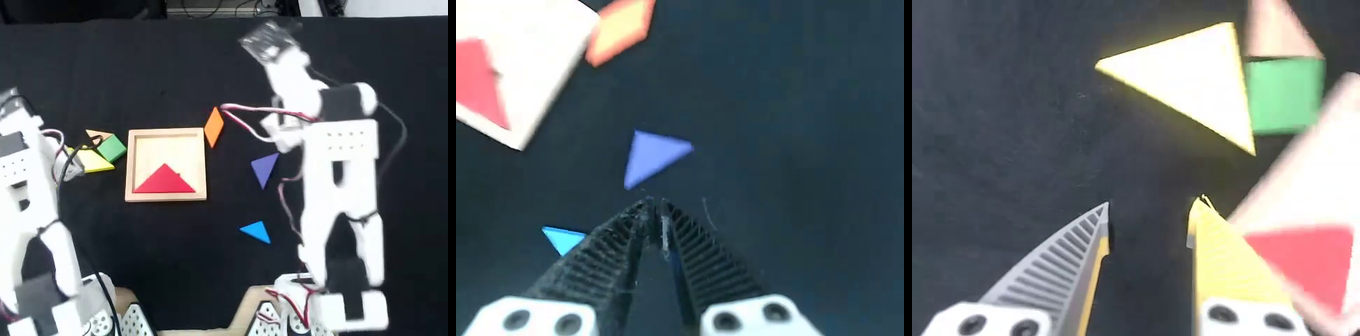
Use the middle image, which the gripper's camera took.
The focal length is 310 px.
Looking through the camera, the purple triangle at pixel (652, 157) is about 266 mm away.
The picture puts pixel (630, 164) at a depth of 263 mm.
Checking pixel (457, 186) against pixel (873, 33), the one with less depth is pixel (457, 186).
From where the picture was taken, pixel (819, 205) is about 301 mm away.
